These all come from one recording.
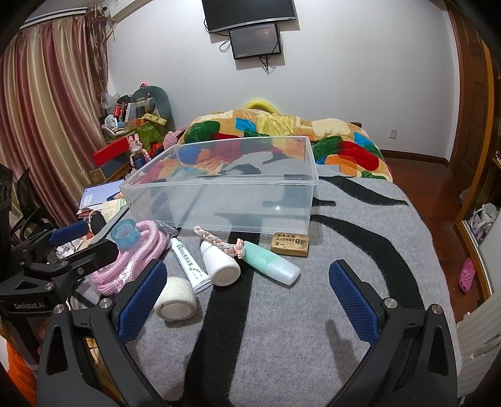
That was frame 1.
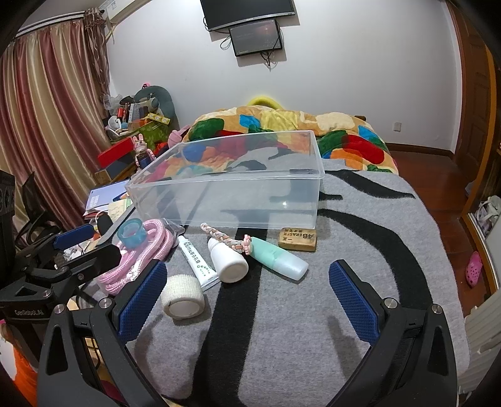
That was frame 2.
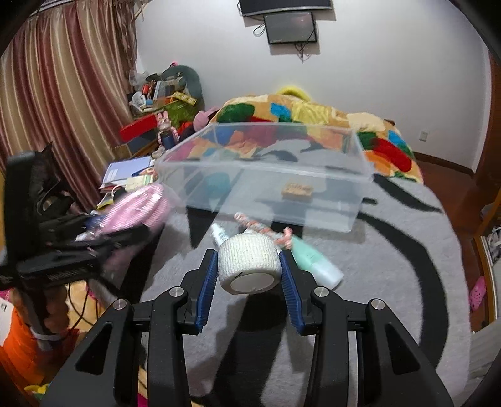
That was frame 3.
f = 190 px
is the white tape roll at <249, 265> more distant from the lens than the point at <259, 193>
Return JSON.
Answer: {"result": false}
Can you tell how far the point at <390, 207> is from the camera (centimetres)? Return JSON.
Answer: {"result_cm": 21.1}
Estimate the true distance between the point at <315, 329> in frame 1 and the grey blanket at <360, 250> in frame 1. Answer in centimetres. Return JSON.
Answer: {"result_cm": 10.2}
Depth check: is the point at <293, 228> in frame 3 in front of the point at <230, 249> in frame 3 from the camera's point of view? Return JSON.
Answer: {"result": false}
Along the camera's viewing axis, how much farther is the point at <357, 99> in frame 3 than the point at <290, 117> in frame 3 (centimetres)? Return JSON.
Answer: {"result_cm": 49.7}
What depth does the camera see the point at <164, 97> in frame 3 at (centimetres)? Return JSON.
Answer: {"result_cm": 151.9}
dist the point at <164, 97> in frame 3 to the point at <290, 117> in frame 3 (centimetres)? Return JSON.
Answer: {"result_cm": 140.2}
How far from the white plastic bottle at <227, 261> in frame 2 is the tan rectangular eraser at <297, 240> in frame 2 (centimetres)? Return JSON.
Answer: {"result_cm": 7.7}
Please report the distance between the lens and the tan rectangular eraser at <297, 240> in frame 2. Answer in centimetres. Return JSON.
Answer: {"result_cm": 19.4}
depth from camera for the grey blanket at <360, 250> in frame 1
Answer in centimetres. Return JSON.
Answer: {"result_cm": 18.1}
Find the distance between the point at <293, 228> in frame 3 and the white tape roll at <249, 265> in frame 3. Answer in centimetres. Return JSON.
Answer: {"result_cm": 12.9}
